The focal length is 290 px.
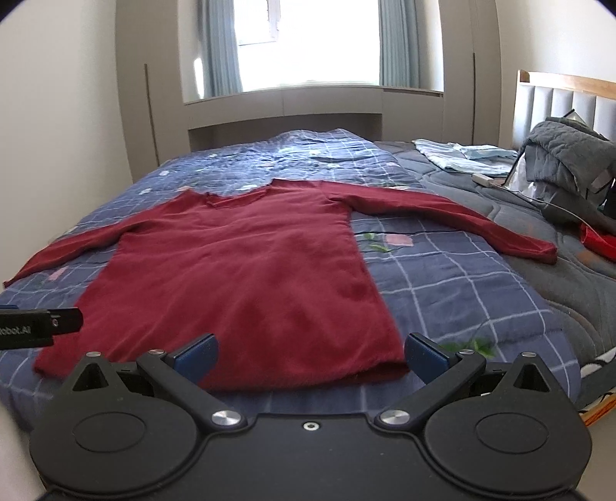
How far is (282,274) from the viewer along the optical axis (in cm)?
31.5

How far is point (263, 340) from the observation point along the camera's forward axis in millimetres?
227

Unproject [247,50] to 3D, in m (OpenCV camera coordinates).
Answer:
(-0.561, -1.869, 1.962)

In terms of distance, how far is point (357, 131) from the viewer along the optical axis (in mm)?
1949

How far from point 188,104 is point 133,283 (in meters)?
1.87

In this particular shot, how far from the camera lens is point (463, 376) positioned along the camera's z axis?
2.80 inches

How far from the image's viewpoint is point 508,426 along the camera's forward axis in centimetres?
4.5

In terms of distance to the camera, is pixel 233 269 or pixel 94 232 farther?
pixel 94 232

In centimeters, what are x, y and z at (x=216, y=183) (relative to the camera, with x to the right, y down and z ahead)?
(-27.2, -23.1, 76.6)

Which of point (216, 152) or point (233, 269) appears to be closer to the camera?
point (233, 269)

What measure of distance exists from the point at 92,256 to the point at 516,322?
65.8 cm

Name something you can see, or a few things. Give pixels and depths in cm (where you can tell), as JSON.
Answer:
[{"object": "blue checked quilt", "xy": [442, 285], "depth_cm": 28.7}, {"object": "grey jacket", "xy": [558, 153]}, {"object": "padded grey headboard", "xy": [558, 103]}]

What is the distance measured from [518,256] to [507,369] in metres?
0.42

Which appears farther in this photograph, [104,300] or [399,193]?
[399,193]

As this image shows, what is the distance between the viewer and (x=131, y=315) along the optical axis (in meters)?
0.28

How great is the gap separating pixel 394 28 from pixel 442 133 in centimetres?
104.2

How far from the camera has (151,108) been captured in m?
1.63

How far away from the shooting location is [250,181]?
2.530ft
